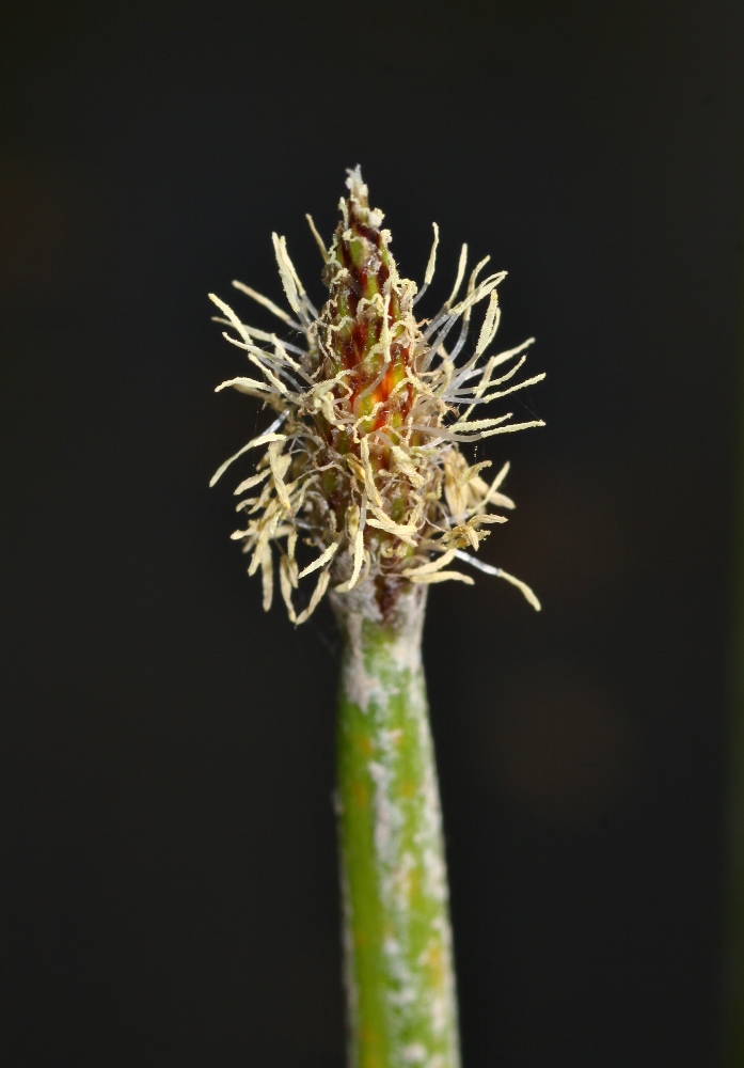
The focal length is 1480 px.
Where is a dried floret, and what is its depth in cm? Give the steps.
Position in the image: (370, 421)
Edge pixels: (358, 168), (380, 600)
Span in pixels = sqrt((380 - 358)**2 + (600 - 168)**2) = 433 px
Actual span ~ 1.2 cm
Distance = focal length * actual span / span in pixels = 1480 * 1.2 / 433 = 4.1 cm
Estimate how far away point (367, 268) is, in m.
0.04
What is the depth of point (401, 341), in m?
0.04
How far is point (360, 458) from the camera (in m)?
0.04
